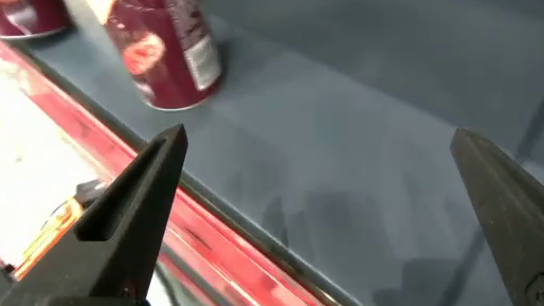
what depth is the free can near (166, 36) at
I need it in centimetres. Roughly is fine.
21
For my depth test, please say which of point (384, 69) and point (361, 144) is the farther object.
point (384, 69)
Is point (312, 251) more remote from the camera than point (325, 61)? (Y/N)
N.
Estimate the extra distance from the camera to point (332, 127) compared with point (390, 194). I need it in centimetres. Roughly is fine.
4
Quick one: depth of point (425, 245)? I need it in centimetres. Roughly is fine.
19
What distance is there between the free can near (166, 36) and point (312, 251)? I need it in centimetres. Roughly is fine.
15
